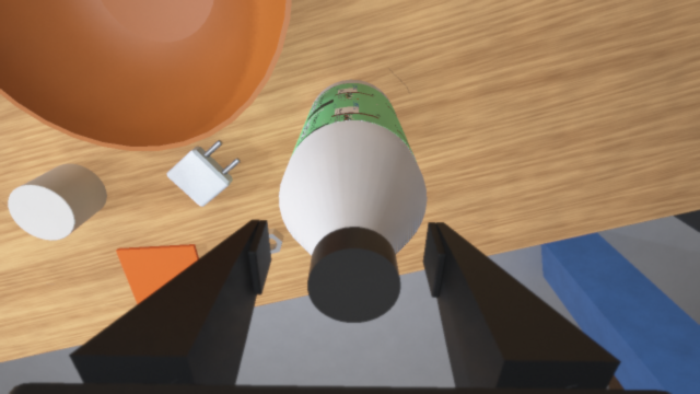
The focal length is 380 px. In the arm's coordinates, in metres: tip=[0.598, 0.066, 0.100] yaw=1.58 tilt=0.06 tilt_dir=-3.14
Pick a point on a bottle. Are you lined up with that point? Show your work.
Bottle: pixel (352, 199)
Where the gripper would land: (347, 241)
Offset right in the picture ~ 0.001 m
Offset up in the picture ~ 0.008 m
Picture right, in the arm's axes = (cos(yaw), sin(yaw)) = (cos(1.58), sin(1.58)) = (-0.009, 1.000)
Picture up, in the arm's axes = (-sin(yaw), cos(yaw)) = (-1.000, -0.009)
Move = offset right * picture right + offset up * picture up = 0.001 * (-0.009, 1.000) + 0.008 * (-1.000, -0.009) = (-0.008, 0.001) m
New position = tip + move = (0.598, 0.066) + (-0.008, 0.001) = (0.590, 0.067) m
Distance to move = sqrt((-0.008)**2 + 0.001**2) = 0.008 m
Lined up (within 0.02 m)? 0.008 < 0.02, so yes
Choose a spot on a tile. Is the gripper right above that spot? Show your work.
Tile: pixel (154, 266)
Where the gripper would land: (347, 241)
Offset right in the picture ~ -0.177 m
Offset up in the picture ~ -0.143 m
Picture right, in the arm's axes = (cos(yaw), sin(yaw)) = (cos(1.58), sin(1.58)) = (-0.009, 1.000)
Picture up, in the arm's axes = (-sin(yaw), cos(yaw)) = (-1.000, -0.009)
Move = offset right * picture right + offset up * picture up = -0.177 * (-0.009, 1.000) + (-0.143) * (-1.000, -0.009) = (0.145, -0.176) m
New position = tip + move = (0.598, 0.066) + (0.145, -0.176) = (0.743, -0.110) m
Distance to move = sqrt(0.145**2 + (-0.176)**2) = 0.228 m
Lined up (within 0.02 m)? 0.228 >= 0.02, so no
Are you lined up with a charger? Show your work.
Charger: pixel (201, 174)
Where the gripper would land: (347, 241)
Offset right in the picture ~ -0.115 m
Offset up in the picture ~ -0.047 m (measured parallel to the ground, though from here the point appears above the landing spot)
Picture right, in the arm's axes = (cos(yaw), sin(yaw)) = (cos(1.58), sin(1.58)) = (-0.009, 1.000)
Picture up, in the arm's axes = (-sin(yaw), cos(yaw)) = (-1.000, -0.009)
Move = offset right * picture right + offset up * picture up = -0.115 * (-0.009, 1.000) + (-0.047) * (-1.000, -0.009) = (0.048, -0.115) m
New position = tip + move = (0.598, 0.066) + (0.048, -0.115) = (0.646, -0.049) m
Distance to move = sqrt(0.048**2 + (-0.115)**2) = 0.125 m
Lined up (within 0.02 m)? 0.125 >= 0.02, so no
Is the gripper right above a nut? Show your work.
Nut: pixel (277, 238)
Where the gripper would land: (347, 241)
Offset right in the picture ~ -0.061 m
Offset up in the picture ~ -0.107 m
Picture right, in the arm's axes = (cos(yaw), sin(yaw)) = (cos(1.58), sin(1.58)) = (-0.009, 1.000)
Picture up, in the arm's axes = (-sin(yaw), cos(yaw)) = (-1.000, -0.009)
Move = offset right * picture right + offset up * picture up = -0.061 * (-0.009, 1.000) + (-0.107) * (-1.000, -0.009) = (0.108, -0.060) m
New position = tip + move = (0.598, 0.066) + (0.108, -0.060) = (0.706, 0.006) m
Distance to move = sqrt(0.108**2 + (-0.060)**2) = 0.124 m
Lined up (within 0.02 m)? 0.124 >= 0.02, so no
